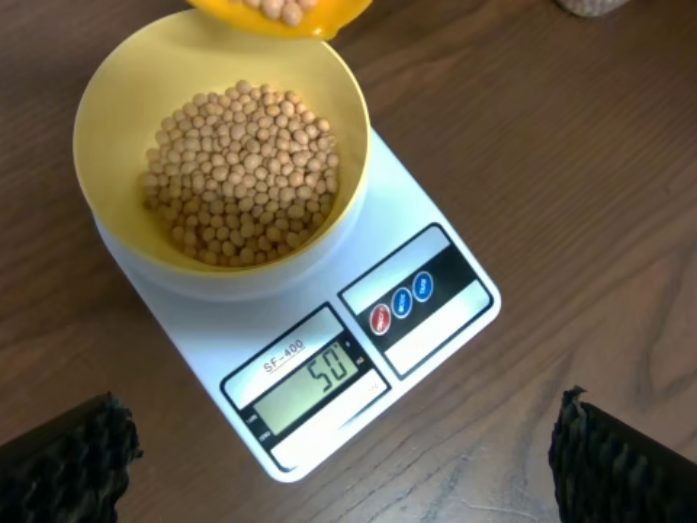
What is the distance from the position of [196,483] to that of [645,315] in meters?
0.268

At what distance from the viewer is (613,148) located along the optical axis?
11.84 inches

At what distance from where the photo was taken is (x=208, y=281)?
0.603 ft

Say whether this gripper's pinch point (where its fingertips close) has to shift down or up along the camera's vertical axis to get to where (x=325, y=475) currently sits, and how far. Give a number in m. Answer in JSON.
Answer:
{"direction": "down", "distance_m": 0.077}

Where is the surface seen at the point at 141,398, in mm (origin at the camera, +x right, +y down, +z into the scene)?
(-108, 71, 244)

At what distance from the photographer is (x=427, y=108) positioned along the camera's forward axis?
296mm

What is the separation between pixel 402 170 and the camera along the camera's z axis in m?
0.261

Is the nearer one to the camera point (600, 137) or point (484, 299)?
point (484, 299)

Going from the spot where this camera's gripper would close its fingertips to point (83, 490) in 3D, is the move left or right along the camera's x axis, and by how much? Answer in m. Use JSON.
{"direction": "left", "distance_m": 0.047}

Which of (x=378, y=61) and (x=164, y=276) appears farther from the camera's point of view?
(x=378, y=61)

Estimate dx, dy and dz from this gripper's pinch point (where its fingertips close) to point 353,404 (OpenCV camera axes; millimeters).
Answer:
(4, 38, 142)

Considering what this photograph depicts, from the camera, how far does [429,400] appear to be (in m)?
0.256

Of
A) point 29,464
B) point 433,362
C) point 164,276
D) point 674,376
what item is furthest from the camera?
point 674,376

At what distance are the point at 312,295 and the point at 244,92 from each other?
108mm

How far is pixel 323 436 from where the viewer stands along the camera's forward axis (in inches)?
9.15

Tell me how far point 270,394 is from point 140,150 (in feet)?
0.433

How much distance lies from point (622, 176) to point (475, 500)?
0.704 ft

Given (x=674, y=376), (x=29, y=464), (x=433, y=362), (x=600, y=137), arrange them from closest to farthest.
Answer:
(x=29, y=464) < (x=433, y=362) < (x=674, y=376) < (x=600, y=137)

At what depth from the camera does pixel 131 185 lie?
214mm

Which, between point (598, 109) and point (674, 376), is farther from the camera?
point (598, 109)

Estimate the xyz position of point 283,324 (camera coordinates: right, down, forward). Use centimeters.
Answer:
(-3.2, 3.2, 23.7)

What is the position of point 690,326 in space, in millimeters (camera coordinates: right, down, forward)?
(203, 38, 278)

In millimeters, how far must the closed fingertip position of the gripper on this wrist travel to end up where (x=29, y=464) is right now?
53

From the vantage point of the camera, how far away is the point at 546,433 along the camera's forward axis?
0.257 m

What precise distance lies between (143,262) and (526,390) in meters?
0.208

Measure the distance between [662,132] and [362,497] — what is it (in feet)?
0.963

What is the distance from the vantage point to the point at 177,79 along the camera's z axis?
22.1cm
